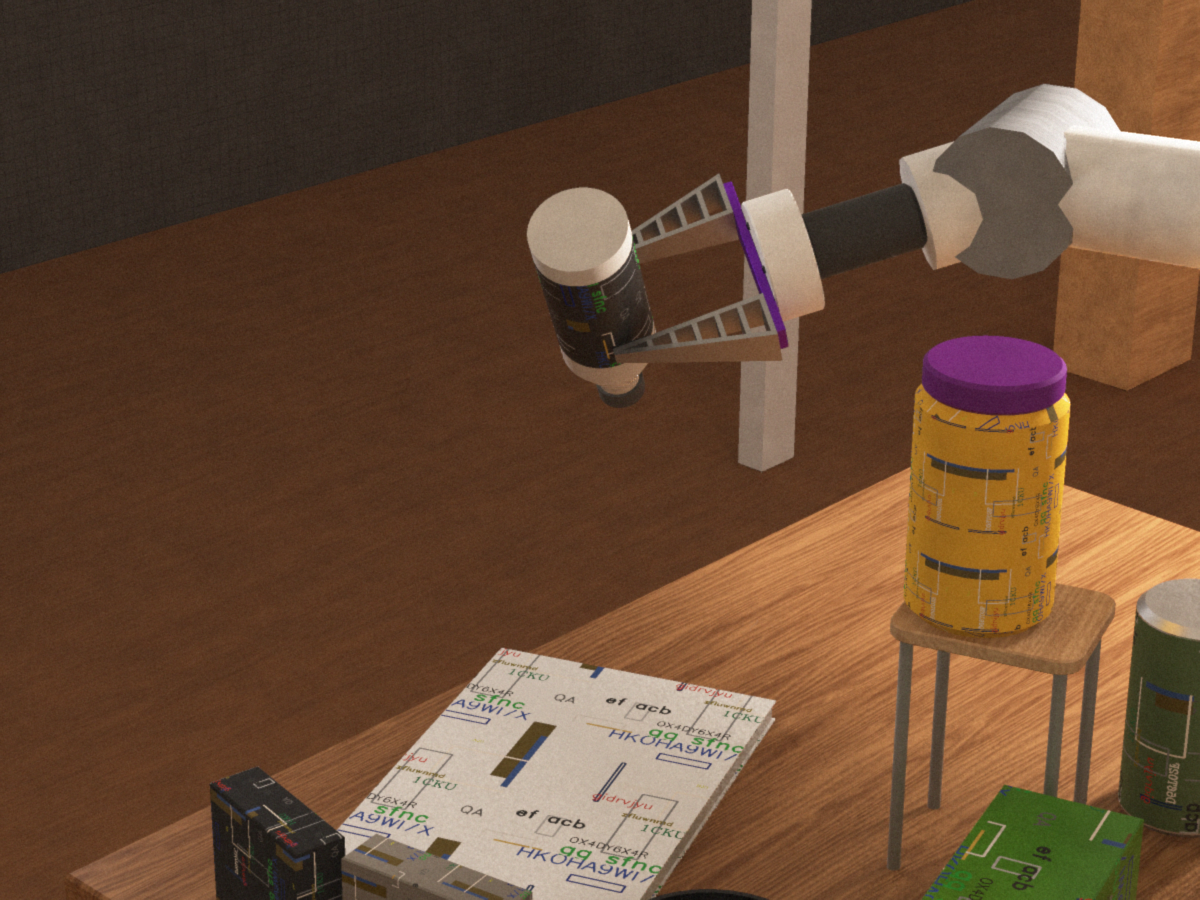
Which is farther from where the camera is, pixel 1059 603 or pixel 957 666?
pixel 957 666

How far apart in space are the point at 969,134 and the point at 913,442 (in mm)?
355

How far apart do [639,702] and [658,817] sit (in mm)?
122

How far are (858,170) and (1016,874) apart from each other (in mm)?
3953

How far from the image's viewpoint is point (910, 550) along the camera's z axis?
1.341 m

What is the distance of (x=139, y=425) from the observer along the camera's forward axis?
4.020m

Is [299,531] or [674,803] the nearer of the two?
[674,803]

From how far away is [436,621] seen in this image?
346.0 centimetres

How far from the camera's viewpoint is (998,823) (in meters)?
1.304

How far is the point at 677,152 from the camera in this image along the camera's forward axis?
5232 millimetres

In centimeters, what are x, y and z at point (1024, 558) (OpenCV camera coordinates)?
(20.3, 5.2, 131.4)

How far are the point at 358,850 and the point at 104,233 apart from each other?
356.1 cm

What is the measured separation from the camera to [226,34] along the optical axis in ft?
15.707

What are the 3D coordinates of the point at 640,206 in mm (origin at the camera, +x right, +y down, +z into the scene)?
(73, -437, 4941)

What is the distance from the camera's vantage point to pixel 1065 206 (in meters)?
1.609

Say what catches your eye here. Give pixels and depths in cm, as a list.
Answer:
- jar [986, 486]: 129.6 cm

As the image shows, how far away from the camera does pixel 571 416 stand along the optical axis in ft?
13.328

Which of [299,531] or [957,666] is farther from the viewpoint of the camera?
[299,531]
